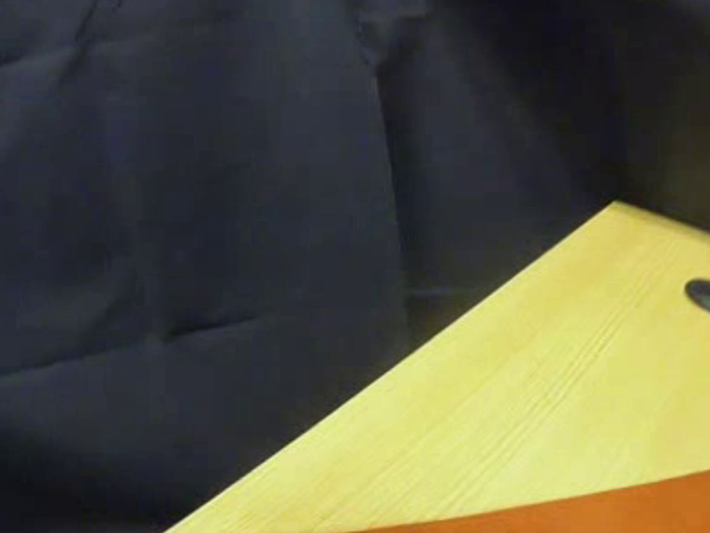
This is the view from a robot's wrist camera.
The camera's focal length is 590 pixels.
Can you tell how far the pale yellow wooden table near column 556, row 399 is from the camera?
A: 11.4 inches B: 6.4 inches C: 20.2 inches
A
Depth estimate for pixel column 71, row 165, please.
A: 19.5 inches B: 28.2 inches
A
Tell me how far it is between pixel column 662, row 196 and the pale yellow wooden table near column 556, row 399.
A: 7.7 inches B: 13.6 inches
B
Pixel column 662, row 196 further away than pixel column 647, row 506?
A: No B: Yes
B
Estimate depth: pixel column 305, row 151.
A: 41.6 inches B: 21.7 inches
B
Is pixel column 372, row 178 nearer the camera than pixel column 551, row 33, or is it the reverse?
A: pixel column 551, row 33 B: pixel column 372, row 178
A
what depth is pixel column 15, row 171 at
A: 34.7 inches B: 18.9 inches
B
